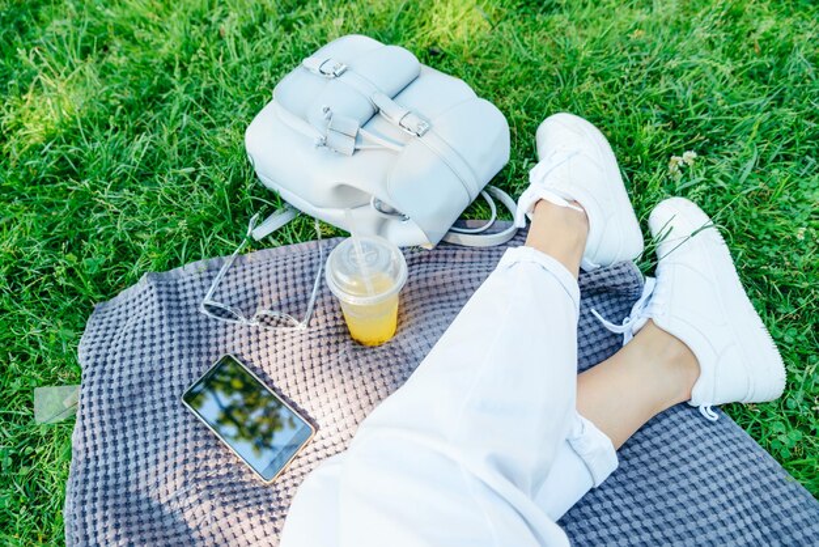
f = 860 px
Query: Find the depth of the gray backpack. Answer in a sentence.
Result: The photo places the gray backpack at a depth of 37.7 in.
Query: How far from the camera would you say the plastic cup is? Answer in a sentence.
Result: The estimated depth of the plastic cup from the camera is 34.0 in.
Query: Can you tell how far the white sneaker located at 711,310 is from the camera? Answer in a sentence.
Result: In camera coordinates, the white sneaker located at 711,310 has a depth of 37.2 in.
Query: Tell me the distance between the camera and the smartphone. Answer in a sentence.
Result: The smartphone appears at a camera distance of 35.8 in.
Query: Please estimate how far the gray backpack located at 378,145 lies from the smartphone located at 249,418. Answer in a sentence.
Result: Measured point to point, the gray backpack located at 378,145 and the smartphone located at 249,418 are 13.0 in apart.
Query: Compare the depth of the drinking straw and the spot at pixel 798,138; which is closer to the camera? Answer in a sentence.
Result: For the drinking straw versus the spot at pixel 798,138, closer to the camera is the drinking straw.
